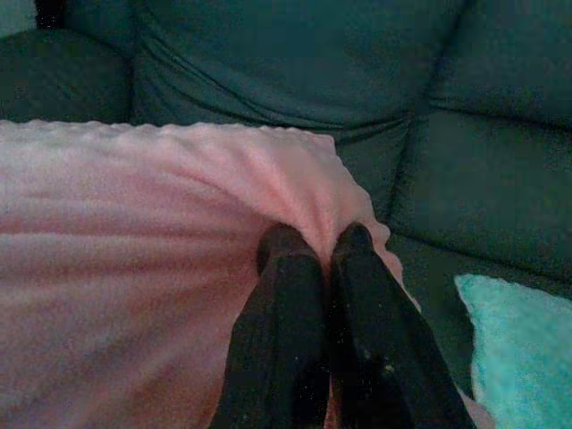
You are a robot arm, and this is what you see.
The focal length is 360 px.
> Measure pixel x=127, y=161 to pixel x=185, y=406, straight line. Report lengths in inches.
2.6 in
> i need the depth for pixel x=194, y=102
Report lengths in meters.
It's about 0.587 m away.
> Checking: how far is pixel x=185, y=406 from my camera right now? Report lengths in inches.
Its depth is about 3.1 in.
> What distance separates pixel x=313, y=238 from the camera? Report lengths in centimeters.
Estimated at 8.8 cm.
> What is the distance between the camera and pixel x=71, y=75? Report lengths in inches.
The camera is 22.4 in from pixel x=71, y=75.
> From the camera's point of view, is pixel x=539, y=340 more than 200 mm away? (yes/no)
yes
